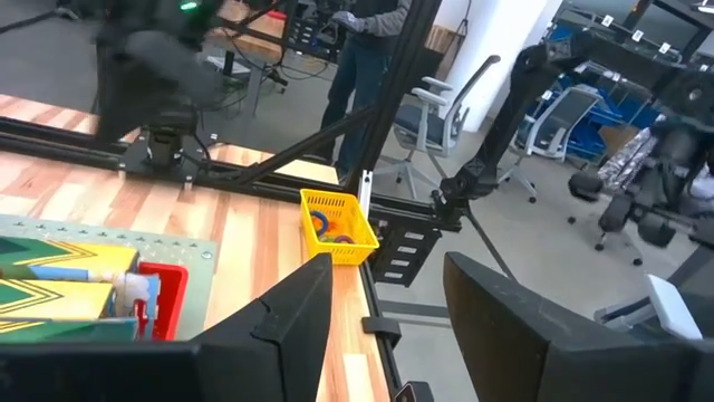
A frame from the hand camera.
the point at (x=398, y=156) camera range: 3.3 metres
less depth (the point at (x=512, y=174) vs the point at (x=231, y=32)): the point at (x=231, y=32)
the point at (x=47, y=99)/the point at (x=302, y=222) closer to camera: the point at (x=302, y=222)
